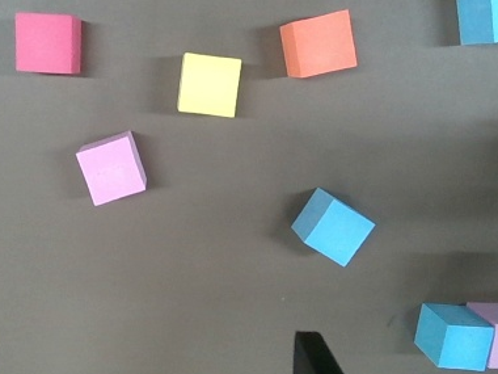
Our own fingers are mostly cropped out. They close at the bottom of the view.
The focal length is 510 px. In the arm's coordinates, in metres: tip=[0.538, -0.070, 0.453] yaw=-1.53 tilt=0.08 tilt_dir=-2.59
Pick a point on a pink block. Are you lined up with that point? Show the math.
Pink block: at (47, 38)
Spot straight below the gripper: (153, 160)
Error right in the picture ≈ -0.105 m
Error up in the picture ≈ 0.140 m
Picture right, in the arm's axes = (cos(yaw), sin(yaw)) = (cos(-1.53), sin(-1.53)) = (0.041, -0.999)
Picture up, in the arm's axes = (-sin(yaw), cos(yaw)) = (0.999, 0.041)
Move = error right × picture right + error up × picture up = -0.105 × (0.041, -0.999) + 0.140 × (0.999, 0.041) = (0.136, 0.111) m
New position = tip + move = (0.538, -0.070) + (0.136, 0.111) = (0.674, 0.041) m
Distance to move = √(0.136² + 0.111²) = 0.176 m
Lined up (within 0.02 m)? 0.176 ≥ 0.02, so no
